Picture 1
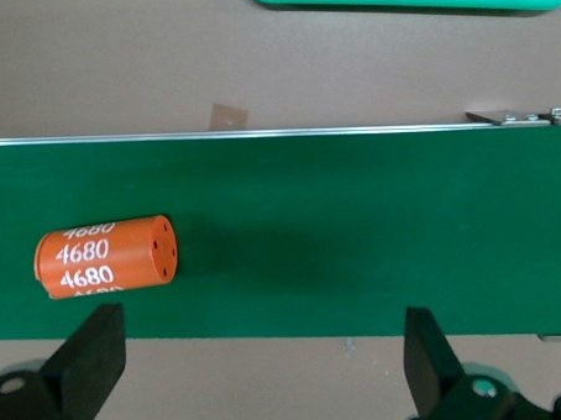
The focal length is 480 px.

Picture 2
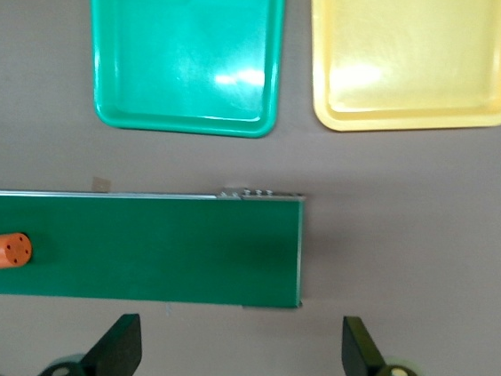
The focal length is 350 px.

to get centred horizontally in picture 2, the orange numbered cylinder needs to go right.
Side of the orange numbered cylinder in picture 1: left.
